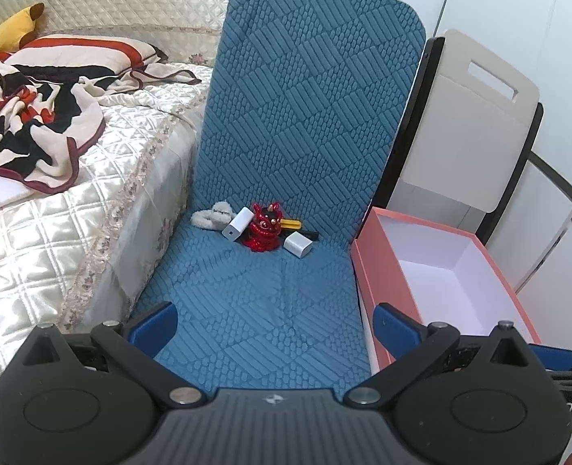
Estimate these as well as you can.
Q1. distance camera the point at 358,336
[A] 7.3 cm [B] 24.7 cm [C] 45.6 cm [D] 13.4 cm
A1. C

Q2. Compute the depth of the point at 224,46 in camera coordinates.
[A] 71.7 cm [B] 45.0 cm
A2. B

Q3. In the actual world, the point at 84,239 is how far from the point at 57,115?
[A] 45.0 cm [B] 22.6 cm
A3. A

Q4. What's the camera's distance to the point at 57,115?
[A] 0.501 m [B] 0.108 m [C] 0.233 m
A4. A

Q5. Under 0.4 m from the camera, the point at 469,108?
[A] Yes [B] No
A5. B

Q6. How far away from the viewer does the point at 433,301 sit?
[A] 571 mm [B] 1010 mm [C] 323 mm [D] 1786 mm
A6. A

